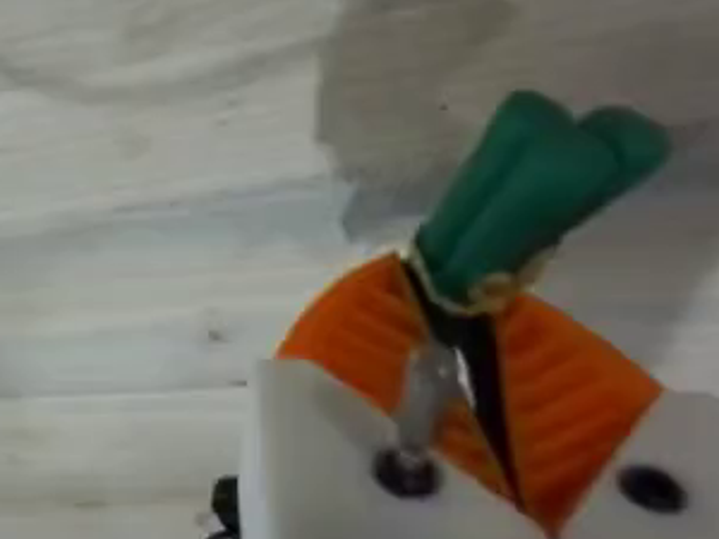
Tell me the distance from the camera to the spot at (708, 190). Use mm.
~243 millimetres

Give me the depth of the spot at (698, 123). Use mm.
~228 millimetres

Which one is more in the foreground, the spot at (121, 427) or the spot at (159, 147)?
the spot at (159, 147)

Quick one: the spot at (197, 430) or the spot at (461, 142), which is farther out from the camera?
the spot at (197, 430)

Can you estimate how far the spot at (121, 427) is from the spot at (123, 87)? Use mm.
~173 millimetres

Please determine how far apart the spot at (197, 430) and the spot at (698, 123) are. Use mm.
~216 millimetres

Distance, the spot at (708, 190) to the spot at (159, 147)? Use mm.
~147 millimetres

